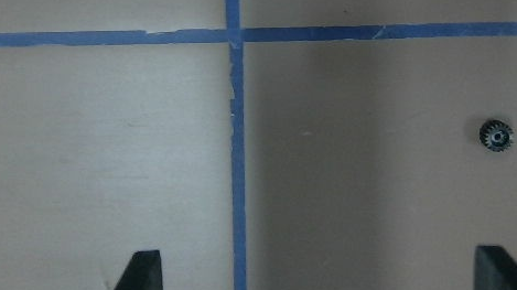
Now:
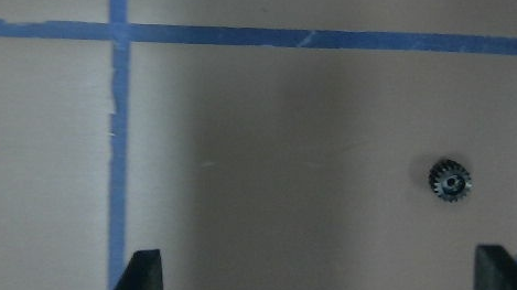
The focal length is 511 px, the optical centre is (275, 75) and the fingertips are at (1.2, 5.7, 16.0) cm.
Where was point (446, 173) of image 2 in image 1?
[493, 130]
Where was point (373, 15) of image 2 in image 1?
[430, 11]
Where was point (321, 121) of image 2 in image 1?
[393, 96]
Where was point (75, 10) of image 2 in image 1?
[200, 20]
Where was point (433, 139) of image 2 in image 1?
[481, 104]
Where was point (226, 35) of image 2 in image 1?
[317, 33]
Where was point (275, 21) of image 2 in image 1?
[354, 20]
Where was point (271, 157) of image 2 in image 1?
[355, 126]
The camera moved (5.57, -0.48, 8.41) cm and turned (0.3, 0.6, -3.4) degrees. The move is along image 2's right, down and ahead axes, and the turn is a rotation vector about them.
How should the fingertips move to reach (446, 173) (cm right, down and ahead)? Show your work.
Same point in image 1: (493, 130)
Lens distortion: small
With the camera's turn undone = (493, 130) rotated by (-0.3, -0.6, 3.4) degrees = (483, 145)
Disparity in x = 483 − 446 = 37 px
Pixels from centre = 483 − 275 = 208 px
Depth = (focal length × move right − pixels from centre × move ahead) / disparity = (511 × 5.57 − 208 × 8.41) / 37 = (2846.27 − 1749.28) / 37 = 1096.99 / 37 = 29.6 cm
Right of the camera = (x − centre x) × depth / focal length = (446 − 275) × 29.6 / 511 = 9.9 cm
Down from the camera = (y − centre y) × depth / focal length = (173 − 75) × 29.6 / 511 = 5.7 cm
Offset = (right, down, depth) − fingertips = (9.9, 5.7, 29.6) − (1.2, 5.7, 16.0) = (8.7, 0.0, 13.6) cm
Between the fingers? no
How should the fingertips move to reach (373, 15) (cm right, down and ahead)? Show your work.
Same point in image 1: (430, 11)
Lens distortion: small
With the camera's turn undone = (430, 11) rotated by (-0.3, -0.6, 3.4) degrees = (428, 23)
Disparity in x = 428 − 373 = 55 px
Pixels from centre = 428 − 275 = 153 px
Depth = (focal length × move right − pixels from centre × move ahead) / disparity = (511 × 5.57 − 153 × 8.41) / 55 = (2846.27 − 1286.73) / 55 = 1559.54 / 55 = 28.4 cm
Right of the camera = (x − centre x) × depth / focal length = (373 − 275) × 28.4 / 511 = 5.4 cm
Down from the camera = (y − centre y) × depth / focal length = (15 − 75) × 28.4 / 511 = -3.3 cm
Offset = (right, down, depth) − fingertips = (5.4, -3.3, 28.4) − (1.2, 5.7, 16.0) = (4.2, -9.0, 12.4) cm
Between the fingers? no
